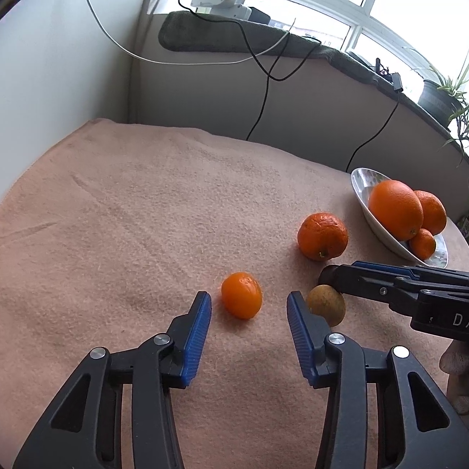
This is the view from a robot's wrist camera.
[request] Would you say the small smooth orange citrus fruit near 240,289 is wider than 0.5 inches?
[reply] Yes
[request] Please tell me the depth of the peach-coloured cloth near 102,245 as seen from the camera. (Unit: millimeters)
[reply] Roughly 131 millimeters.
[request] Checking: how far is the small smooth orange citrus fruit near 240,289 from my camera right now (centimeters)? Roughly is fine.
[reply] It's roughly 12 centimeters from the lens.
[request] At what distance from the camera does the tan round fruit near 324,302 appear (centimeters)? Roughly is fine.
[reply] Estimated at 13 centimeters.
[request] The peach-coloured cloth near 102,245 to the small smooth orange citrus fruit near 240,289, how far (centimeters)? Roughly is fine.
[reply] Around 10 centimeters.
